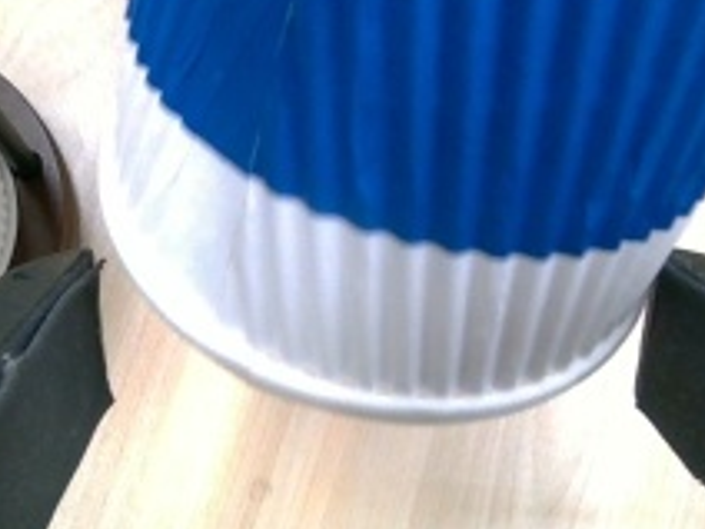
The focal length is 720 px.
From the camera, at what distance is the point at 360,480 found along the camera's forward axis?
20.4 cm

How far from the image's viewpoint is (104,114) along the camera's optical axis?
0.209 m

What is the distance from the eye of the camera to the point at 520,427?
0.216m

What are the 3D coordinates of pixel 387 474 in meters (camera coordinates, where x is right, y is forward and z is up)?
(0.009, 0.206, -0.059)

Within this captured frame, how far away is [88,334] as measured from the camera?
0.091 meters

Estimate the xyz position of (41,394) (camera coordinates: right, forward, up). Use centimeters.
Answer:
(-3.5, 7.8, -1.4)

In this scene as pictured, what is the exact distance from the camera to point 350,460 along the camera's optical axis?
20.5cm

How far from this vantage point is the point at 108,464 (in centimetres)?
19.3

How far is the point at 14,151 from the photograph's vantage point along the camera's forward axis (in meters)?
0.173

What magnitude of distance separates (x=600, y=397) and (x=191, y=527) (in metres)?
0.125

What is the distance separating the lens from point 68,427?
8.6 cm

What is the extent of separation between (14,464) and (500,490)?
165mm

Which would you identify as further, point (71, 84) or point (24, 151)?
point (71, 84)

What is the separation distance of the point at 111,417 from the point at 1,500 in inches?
5.15

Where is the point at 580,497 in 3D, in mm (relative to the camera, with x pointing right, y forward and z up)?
(65, 215, -67)

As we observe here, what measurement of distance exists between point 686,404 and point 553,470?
0.481 feet

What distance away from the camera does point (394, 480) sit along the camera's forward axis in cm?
20.6

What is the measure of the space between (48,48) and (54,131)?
2.7 cm
